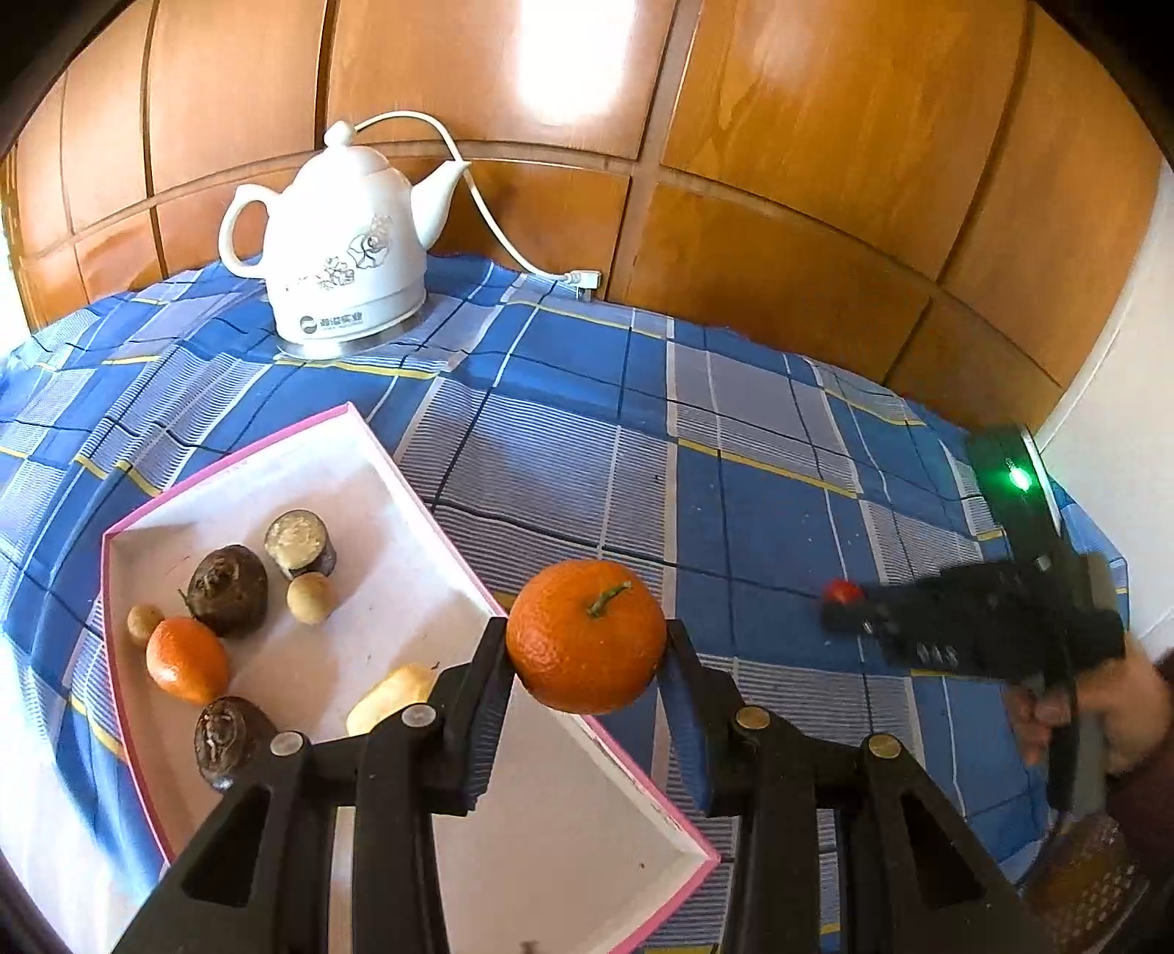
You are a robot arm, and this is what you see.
open gripper how much for the tangerine? Tell me briefly. Answer: In reality, the tangerine is 38 millimeters wide.
For this photo, is the pink-edged white tray or the counter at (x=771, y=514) closer to the camera? Answer in a sentence. Answer: Between the pink-edged white tray and the counter, the one closer to the camera is the pink-edged white tray.
Find the depth of the tangerine. Tell me briefly. Answer: The scene depth at the tangerine is 97 millimeters.
distance from camera to the white electric kettle? Answer in a sentence. Answer: The camera sees the white electric kettle at a depth of 259 millimeters.
